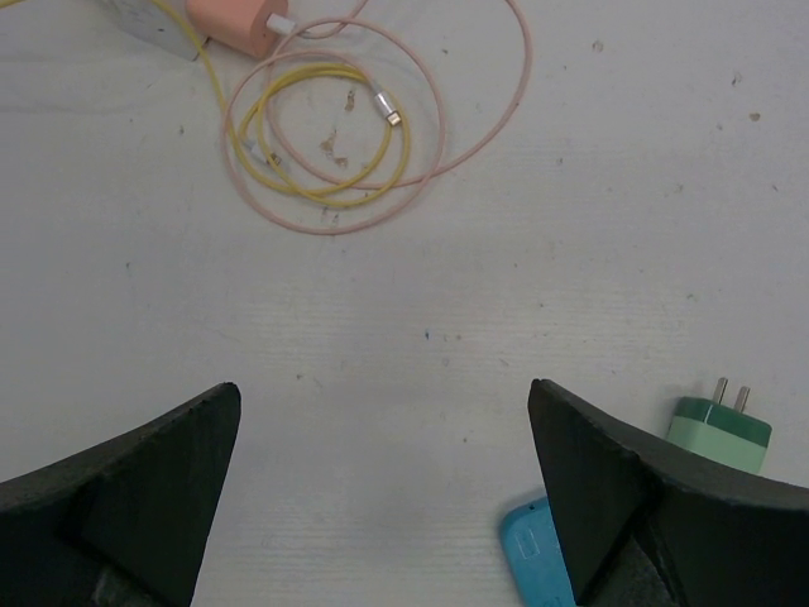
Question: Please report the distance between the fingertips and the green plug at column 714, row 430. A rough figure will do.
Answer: 8 in.

